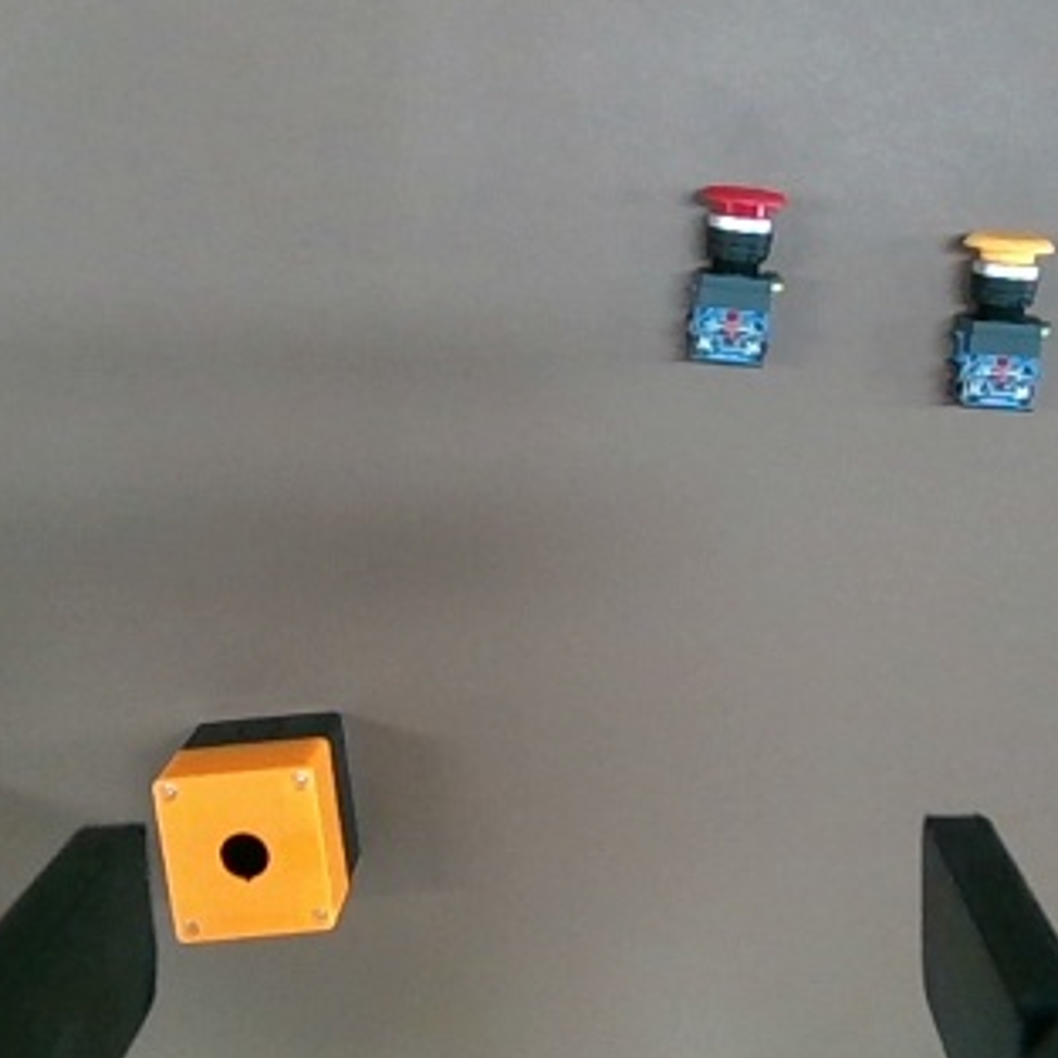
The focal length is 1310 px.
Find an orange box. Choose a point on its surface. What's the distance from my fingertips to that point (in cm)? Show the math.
Where the fingertips would meet: at (537, 843), depth ≈ 16.4 cm
Orange box: at (258, 833), depth ≈ 57.1 cm
Ahead = object depth - fingertip depth = 57.1 - 16.4 = 40.7 cm
Right of the fingertips ≈ -14.9 cm
Down from the fingertips ≈ 14.5 cm
Distance = √(ahead² + right² + down²) = √(40.7² + (-14.9)² + 14.5²) = 45.7 cm
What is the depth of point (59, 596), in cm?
62.1
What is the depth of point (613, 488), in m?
0.613
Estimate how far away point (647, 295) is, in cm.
60.1
